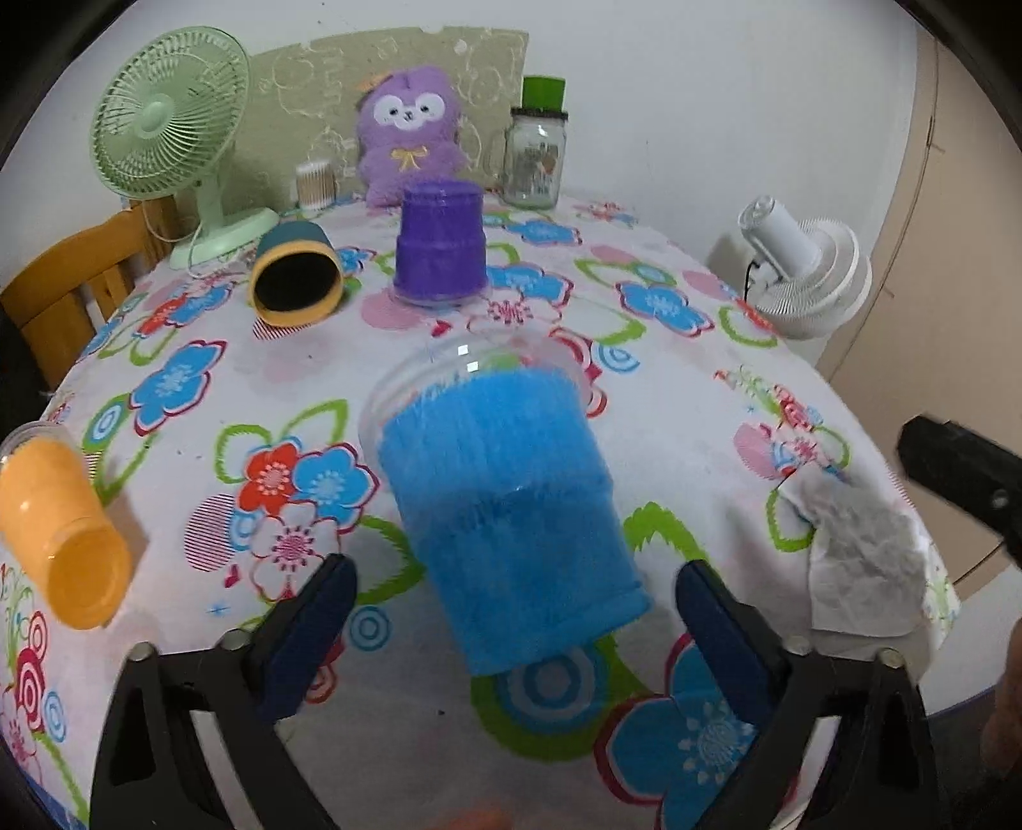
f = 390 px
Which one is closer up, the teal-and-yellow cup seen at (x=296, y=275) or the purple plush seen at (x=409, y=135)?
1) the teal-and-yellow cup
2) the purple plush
1
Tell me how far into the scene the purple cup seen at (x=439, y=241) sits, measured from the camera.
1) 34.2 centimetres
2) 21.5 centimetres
2
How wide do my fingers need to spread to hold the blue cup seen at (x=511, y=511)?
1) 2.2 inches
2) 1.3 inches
1
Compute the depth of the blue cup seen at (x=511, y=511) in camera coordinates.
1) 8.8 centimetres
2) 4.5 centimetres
1
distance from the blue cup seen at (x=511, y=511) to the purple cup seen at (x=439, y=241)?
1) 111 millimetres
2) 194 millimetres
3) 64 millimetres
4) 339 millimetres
2
